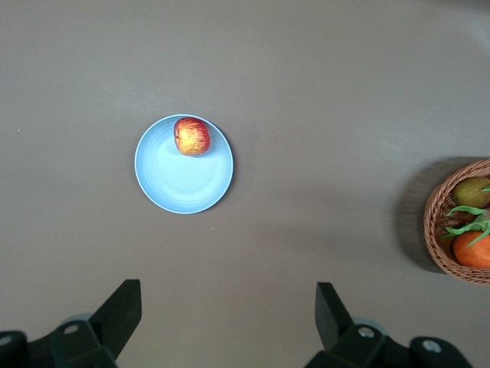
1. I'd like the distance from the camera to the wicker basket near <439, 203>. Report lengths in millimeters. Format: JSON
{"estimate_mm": 548}
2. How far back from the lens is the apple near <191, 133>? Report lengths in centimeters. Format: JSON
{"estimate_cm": 54.3}
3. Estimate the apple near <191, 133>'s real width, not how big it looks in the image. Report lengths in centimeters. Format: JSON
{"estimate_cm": 6.5}
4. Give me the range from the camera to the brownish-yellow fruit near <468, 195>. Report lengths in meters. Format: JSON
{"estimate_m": 0.553}
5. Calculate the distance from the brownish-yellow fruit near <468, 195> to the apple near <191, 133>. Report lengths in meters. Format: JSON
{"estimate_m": 0.531}
